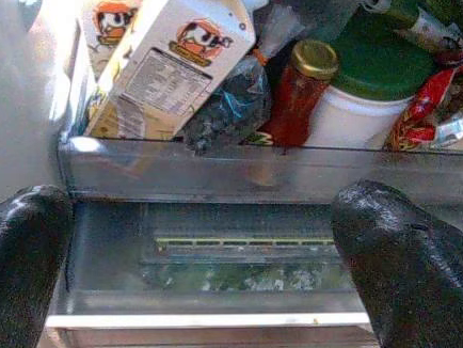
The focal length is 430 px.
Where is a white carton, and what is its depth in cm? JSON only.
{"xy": [190, 33], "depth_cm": 28.9}
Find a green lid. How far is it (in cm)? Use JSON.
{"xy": [384, 67], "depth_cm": 35.7}
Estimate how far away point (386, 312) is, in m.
0.08
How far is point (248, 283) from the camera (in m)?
0.45
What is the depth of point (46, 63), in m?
0.34
